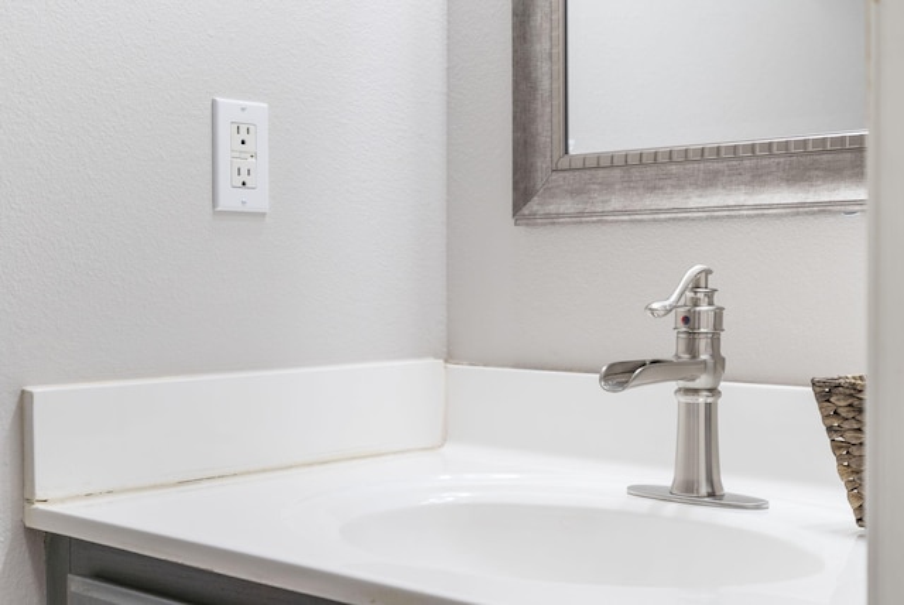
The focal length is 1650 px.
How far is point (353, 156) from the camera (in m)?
1.844
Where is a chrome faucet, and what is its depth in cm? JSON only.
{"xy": [690, 395], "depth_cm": 159.4}
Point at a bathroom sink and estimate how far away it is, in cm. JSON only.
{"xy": [550, 536], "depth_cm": 161.1}
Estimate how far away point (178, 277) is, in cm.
166.7
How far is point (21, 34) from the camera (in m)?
1.551
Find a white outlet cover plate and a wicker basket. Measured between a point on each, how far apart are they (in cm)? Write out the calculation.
White outlet cover plate: pixel (225, 156), depth ≈ 170.2 cm
Wicker basket: pixel (845, 431), depth ≈ 143.0 cm
Difference across the image ≈ 63.1 cm
Depth difference = 170.2 - 143.0 = 27.2 cm
Total distance = √(difference across the image² + depth difference²) = √(63.1² + 27.2²) = 68.7 cm
